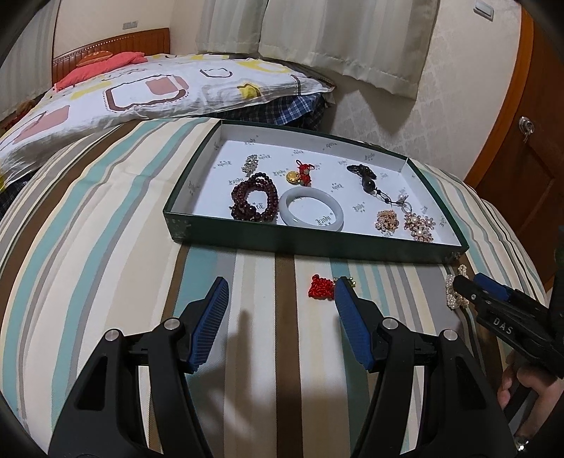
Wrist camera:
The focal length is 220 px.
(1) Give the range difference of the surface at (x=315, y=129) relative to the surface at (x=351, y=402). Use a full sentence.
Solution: How much farther the surface at (x=315, y=129) is than the surface at (x=351, y=402) from the camera: 0.903 meters.
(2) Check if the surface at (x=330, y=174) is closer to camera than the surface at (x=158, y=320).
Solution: Nope.
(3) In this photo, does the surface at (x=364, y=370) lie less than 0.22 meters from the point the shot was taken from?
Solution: Yep.
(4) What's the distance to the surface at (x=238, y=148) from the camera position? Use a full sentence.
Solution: Looking through the camera, the surface at (x=238, y=148) is about 0.302 meters away.
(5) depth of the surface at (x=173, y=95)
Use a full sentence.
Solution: Along the camera's viewing axis, the surface at (x=173, y=95) is 0.483 meters out.
